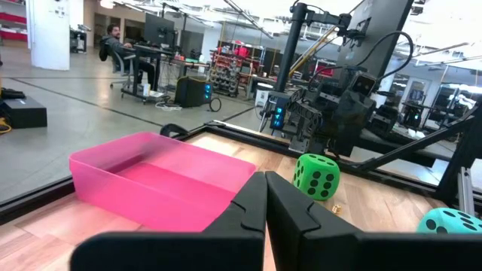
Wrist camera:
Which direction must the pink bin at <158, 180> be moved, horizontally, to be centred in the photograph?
Right.
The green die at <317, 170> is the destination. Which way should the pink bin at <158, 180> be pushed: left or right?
Right.
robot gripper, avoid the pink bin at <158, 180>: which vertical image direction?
Up.
